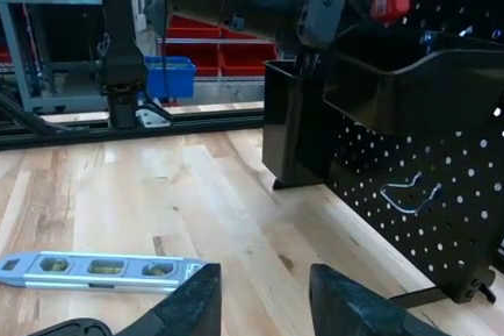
- Left/right offset of the blue-silver level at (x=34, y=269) with respect to the end effector (cm)?
- left 20.8 centimeters
- Tell me whether the jaws would still fall short of the blue-silver level once pushed 50 centimeters along their axis.
- no
